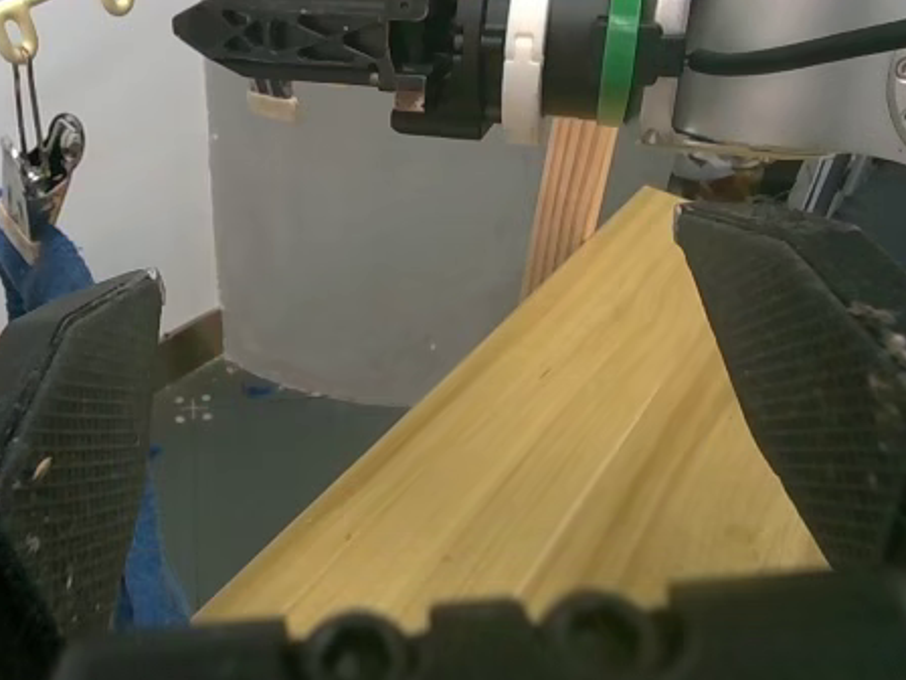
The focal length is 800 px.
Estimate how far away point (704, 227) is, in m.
0.102
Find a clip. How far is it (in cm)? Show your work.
Pixel: (33, 173)
Endpoints: (2, 152), (78, 165)
Size in the image = √((78 - 2)² + (165 - 152)²) = 77 px
Real size ≈ 1.9 cm
Distance from the camera = focal length × real size / size in the image = 800 × 1.9 / 77 = 19.7 cm
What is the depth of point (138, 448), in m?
0.094
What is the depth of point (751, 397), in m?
0.091
